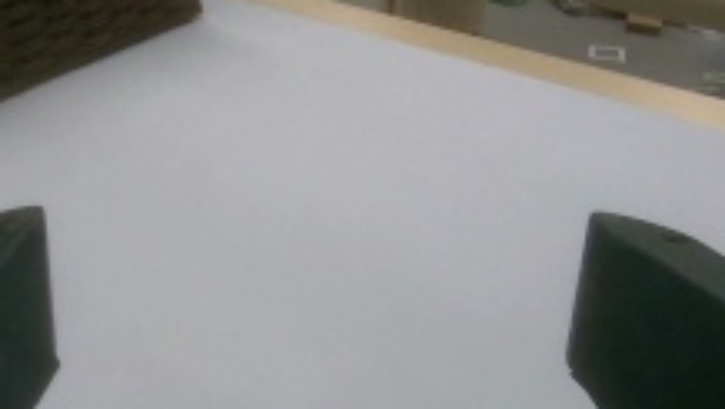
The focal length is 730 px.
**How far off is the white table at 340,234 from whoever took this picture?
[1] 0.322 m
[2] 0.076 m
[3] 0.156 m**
[1] 0.322 m

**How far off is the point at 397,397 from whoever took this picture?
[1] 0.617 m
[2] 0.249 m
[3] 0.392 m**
[2] 0.249 m

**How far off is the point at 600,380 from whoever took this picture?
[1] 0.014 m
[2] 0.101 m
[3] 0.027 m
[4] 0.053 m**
[2] 0.101 m

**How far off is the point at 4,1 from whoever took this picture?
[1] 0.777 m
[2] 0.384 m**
[2] 0.384 m

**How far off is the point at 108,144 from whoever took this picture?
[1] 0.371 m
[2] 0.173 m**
[1] 0.371 m

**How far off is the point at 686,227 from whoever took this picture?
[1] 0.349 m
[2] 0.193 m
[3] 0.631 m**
[1] 0.349 m

